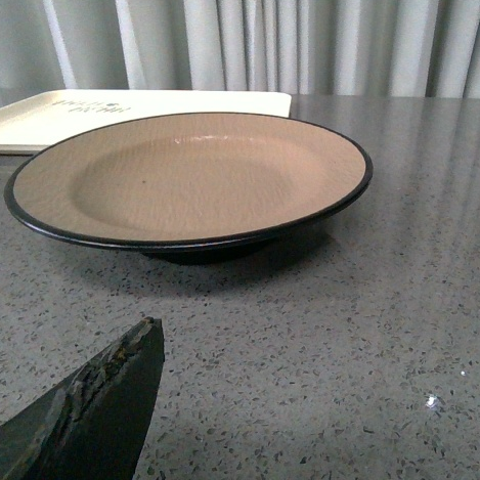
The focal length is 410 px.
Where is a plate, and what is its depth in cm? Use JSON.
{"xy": [189, 177], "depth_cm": 31.4}
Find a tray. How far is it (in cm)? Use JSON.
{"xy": [20, 116], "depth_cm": 54.3}
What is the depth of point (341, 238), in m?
0.277
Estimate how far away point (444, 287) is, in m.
0.230
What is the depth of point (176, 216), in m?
0.271
